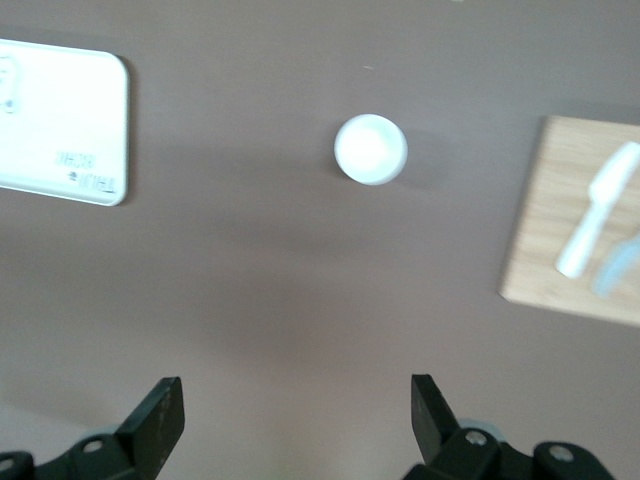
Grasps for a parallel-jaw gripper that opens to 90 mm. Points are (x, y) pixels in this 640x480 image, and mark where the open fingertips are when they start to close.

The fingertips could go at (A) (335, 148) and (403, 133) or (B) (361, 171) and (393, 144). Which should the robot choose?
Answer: A

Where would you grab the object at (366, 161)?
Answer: [[335, 143], [405, 144]]

